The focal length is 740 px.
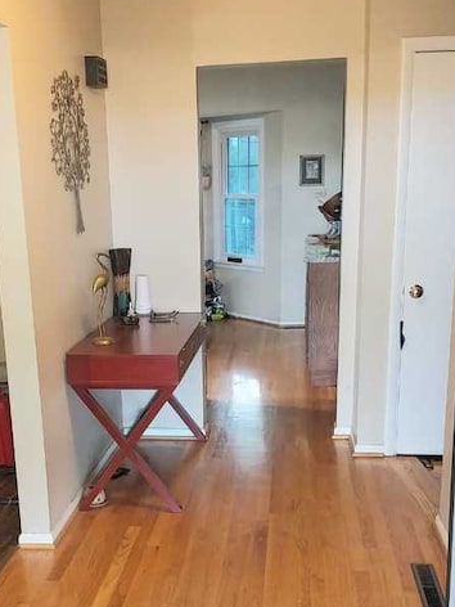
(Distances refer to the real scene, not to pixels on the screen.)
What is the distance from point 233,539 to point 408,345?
149 cm

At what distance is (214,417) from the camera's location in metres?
4.85

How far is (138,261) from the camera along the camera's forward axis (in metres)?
4.34

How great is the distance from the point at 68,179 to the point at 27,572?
1763 millimetres

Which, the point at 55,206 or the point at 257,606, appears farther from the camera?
the point at 55,206

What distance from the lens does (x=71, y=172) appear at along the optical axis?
354 centimetres

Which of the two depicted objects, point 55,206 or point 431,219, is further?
point 431,219

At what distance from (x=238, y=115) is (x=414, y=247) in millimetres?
4303

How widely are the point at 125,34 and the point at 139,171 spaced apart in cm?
70

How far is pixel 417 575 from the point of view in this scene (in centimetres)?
276

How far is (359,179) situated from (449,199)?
1.57 ft

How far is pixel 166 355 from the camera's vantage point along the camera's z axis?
10.8 ft

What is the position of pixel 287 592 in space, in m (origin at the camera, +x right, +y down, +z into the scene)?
(0.22, 1.07, 2.66)

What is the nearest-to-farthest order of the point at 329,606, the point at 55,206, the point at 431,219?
the point at 329,606, the point at 55,206, the point at 431,219

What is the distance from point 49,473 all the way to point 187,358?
874mm

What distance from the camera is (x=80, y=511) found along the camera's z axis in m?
3.39

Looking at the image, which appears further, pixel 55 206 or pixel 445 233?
pixel 445 233

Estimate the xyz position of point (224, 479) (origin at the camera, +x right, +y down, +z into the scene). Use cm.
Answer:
(-2, 91, 377)

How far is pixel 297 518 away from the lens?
3.30 meters

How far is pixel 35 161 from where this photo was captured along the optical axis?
304 centimetres

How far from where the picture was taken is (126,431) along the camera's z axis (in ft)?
14.5

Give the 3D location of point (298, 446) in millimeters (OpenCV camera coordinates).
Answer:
(413, 832, 4261)

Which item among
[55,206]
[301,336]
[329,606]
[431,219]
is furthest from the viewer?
[301,336]
